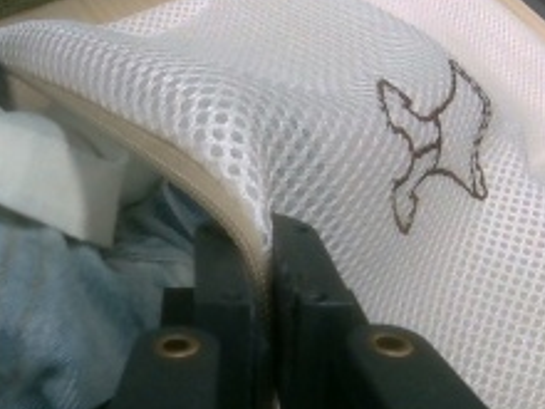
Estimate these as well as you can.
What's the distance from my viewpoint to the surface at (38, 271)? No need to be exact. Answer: 9 centimetres
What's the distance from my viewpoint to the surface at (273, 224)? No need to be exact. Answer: 10 centimetres
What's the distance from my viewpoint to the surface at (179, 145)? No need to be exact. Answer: 10 centimetres
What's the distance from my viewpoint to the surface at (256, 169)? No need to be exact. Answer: 10 centimetres
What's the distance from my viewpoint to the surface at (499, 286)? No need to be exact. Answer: 22 centimetres
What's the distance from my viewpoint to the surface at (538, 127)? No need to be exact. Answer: 37 centimetres
